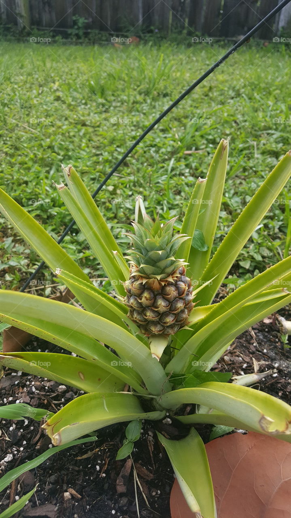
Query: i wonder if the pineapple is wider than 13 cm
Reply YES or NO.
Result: NO.
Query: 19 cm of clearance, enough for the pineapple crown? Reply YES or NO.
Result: YES.
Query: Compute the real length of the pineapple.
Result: 17.2 cm.
